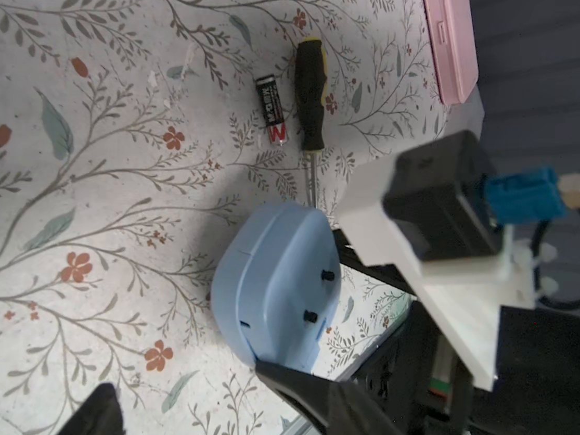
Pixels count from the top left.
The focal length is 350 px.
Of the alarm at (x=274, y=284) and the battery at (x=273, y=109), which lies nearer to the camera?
Between the alarm at (x=274, y=284) and the battery at (x=273, y=109), the one closer to the camera is the alarm.
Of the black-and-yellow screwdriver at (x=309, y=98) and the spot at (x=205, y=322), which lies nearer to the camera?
Between the black-and-yellow screwdriver at (x=309, y=98) and the spot at (x=205, y=322), the one closer to the camera is the spot at (x=205, y=322).
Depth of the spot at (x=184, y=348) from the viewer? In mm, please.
The spot at (x=184, y=348) sits 212mm from the camera.
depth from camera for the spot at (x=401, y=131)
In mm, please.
In camera coordinates, the spot at (x=401, y=131) has a depth of 453mm.
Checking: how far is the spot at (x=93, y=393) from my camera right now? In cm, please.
The distance from the camera to the spot at (x=93, y=393) is 8.1cm.
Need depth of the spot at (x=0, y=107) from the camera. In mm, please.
The estimated depth of the spot at (x=0, y=107) from the camera is 126mm.
